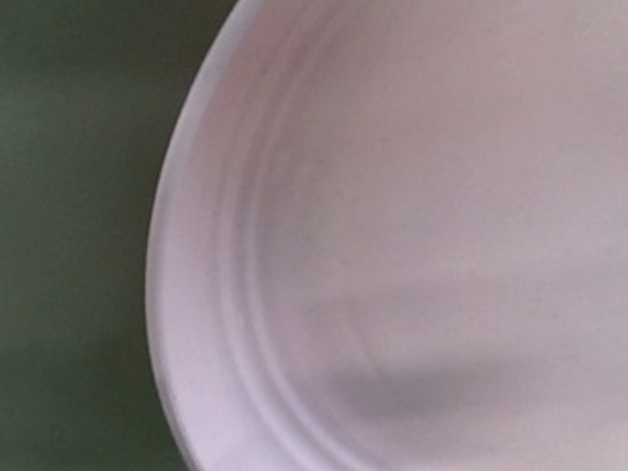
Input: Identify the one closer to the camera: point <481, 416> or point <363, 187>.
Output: point <363, 187>
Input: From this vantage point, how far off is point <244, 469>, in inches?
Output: 6.7 inches
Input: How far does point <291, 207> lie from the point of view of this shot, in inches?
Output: 6.4 inches
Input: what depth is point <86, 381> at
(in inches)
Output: 6.8 inches
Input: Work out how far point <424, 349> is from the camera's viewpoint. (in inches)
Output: 7.1 inches
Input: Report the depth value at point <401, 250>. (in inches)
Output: 6.7 inches
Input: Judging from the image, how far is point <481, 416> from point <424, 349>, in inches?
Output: 1.0 inches
